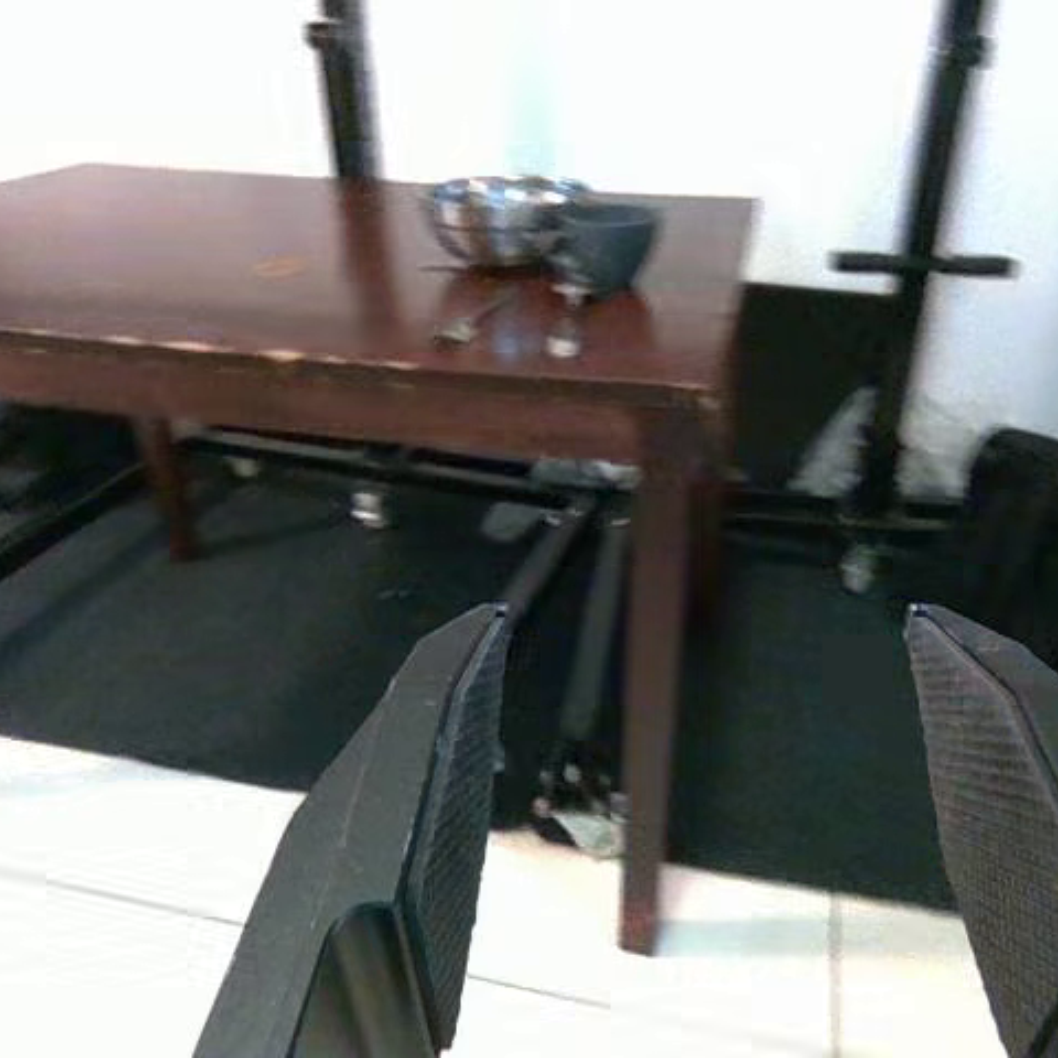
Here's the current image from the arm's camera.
### Find the depth of the dark cup. Report lengths in centimetres. Leave out the unit.
75.5

### Width of the dark cup greater than 10 cm? Answer yes or no.
no

### Can you tell how far the metal bowl is from the camera in centimetres? Leave out the unit.
79.6

### Compute the norm of the vector from the metal bowl @ column 494, row 221 to the dark cup @ column 607, row 236. Report lengths in centimetres. Leave out the unit.
11.1

